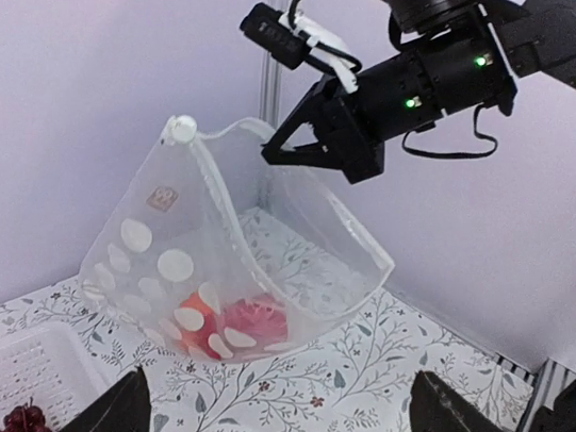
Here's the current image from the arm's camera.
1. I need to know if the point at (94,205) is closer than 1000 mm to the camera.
yes
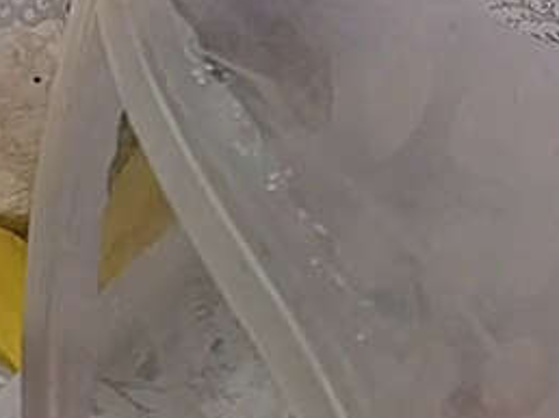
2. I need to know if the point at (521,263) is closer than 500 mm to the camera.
yes
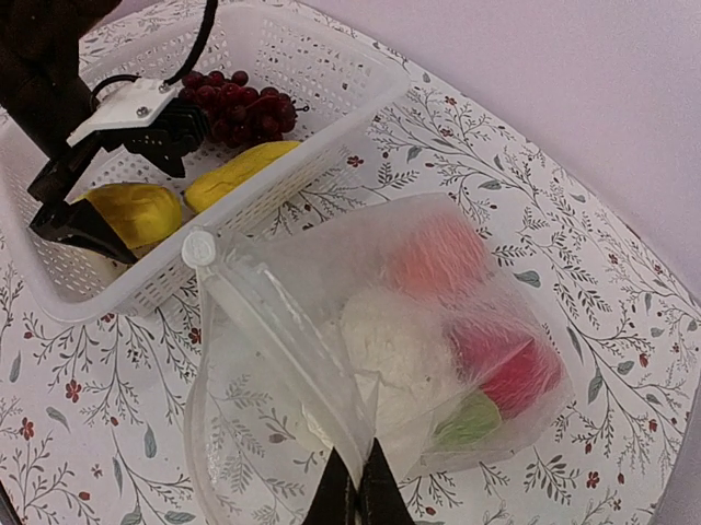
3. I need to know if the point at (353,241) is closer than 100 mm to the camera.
no
